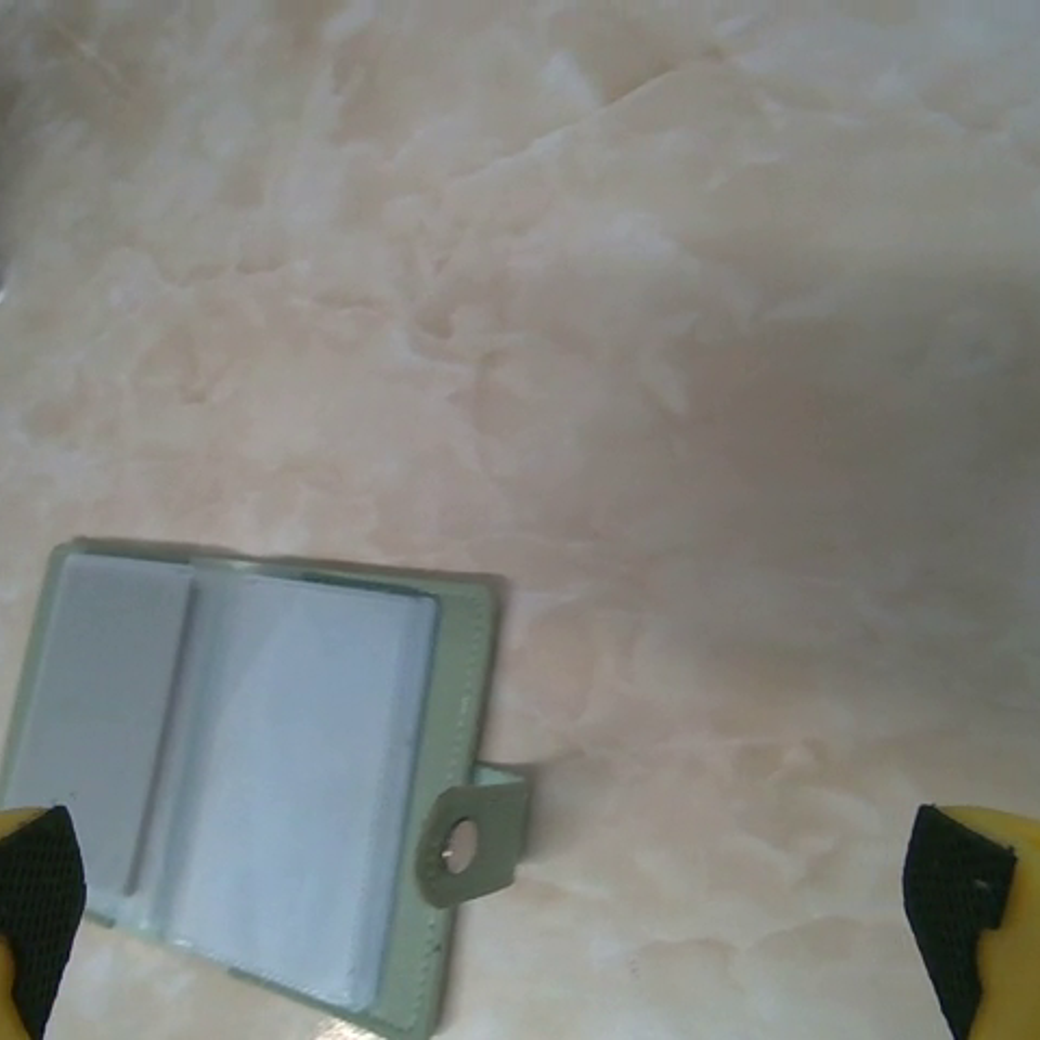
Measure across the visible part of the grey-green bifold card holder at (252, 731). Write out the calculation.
Actual span ≈ 10.5 cm
Edges: (229, 968), (314, 565)
Span in pixels = √((314 - 229)² + (968 - 565)²) = 412 px
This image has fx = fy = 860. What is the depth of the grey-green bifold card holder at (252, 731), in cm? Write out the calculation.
Depth = focal length × actual span / span in pixels = 860 × 10.5 / 412 = 21.9 cm
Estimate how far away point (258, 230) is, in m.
0.271
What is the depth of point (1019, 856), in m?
0.075
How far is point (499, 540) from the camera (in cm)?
21.0
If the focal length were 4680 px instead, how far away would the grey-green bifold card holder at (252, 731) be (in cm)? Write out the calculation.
Depth = focal length × actual span / span in pixels = 4680 × 10.5 / 412 = 119.3 cm
